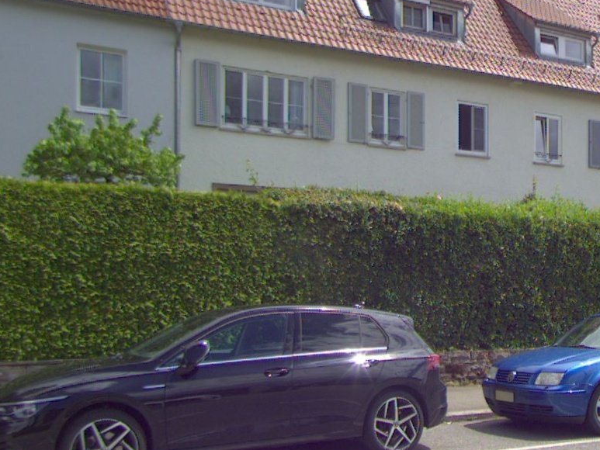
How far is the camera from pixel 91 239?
34.2 feet

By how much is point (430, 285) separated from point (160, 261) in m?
4.13

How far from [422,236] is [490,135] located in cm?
1162

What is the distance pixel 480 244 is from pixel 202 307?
4.61 metres

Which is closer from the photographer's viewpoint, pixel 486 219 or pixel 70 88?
pixel 486 219

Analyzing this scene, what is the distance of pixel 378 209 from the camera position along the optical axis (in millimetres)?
11848

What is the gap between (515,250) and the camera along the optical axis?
12.6 metres

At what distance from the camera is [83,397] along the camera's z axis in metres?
6.32

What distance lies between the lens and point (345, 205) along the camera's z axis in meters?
11.7

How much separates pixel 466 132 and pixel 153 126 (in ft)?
33.4

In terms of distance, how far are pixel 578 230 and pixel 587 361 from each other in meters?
5.51

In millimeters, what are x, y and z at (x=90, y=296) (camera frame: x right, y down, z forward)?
(-2580, 891, 10325)

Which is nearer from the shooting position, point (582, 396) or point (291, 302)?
point (582, 396)

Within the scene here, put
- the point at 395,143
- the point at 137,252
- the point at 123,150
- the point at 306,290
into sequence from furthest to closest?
the point at 395,143 > the point at 123,150 > the point at 306,290 > the point at 137,252

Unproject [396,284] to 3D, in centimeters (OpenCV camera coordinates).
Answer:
(151, 89, 1186)

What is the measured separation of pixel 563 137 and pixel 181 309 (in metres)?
16.7

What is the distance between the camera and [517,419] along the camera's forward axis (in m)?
9.06

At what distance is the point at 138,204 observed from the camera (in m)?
10.7

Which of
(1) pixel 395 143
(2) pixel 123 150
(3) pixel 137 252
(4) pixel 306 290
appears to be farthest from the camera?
(1) pixel 395 143

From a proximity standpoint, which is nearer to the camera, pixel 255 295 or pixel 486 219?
pixel 255 295

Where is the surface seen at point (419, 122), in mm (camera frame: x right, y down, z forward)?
(3402, -2787, 21732)

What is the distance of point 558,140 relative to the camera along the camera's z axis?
2350 centimetres

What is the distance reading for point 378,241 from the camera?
11.8 meters
